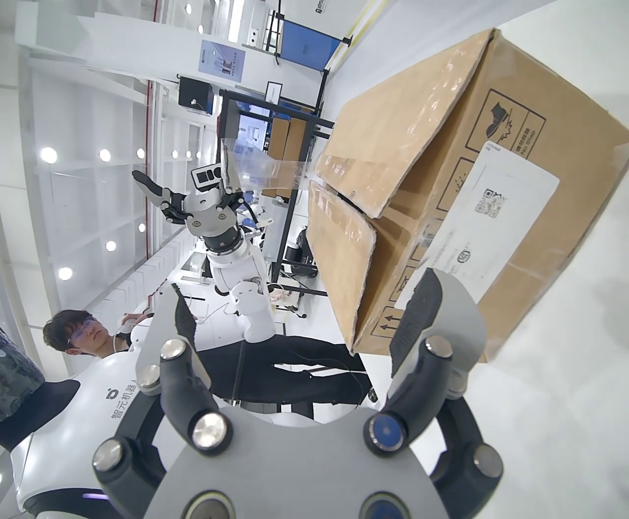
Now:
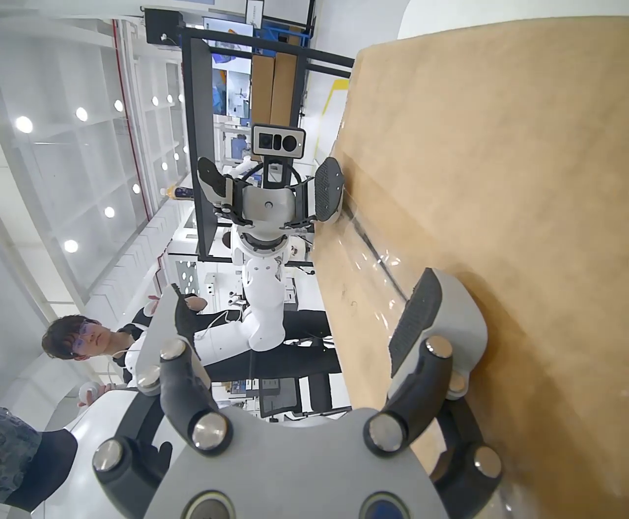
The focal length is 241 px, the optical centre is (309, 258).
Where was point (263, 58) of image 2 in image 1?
[281, 121]
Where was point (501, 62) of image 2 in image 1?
[386, 93]
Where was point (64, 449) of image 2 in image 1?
[68, 389]
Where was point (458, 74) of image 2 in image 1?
[376, 101]
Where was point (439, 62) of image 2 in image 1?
[371, 99]
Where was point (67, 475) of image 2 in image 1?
[67, 410]
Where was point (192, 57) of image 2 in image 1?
[228, 113]
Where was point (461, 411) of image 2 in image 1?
on the gripper
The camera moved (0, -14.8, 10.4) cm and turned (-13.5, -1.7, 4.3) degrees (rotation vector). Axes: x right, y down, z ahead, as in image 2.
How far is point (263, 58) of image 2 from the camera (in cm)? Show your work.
Match in image 1: (281, 121)
Lens distortion: too large to triangulate
Estimated depth: about 68.4 cm
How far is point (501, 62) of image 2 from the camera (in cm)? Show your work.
Match in image 1: (386, 93)
Lens distortion: too large to triangulate
Estimated depth: about 7.6 cm
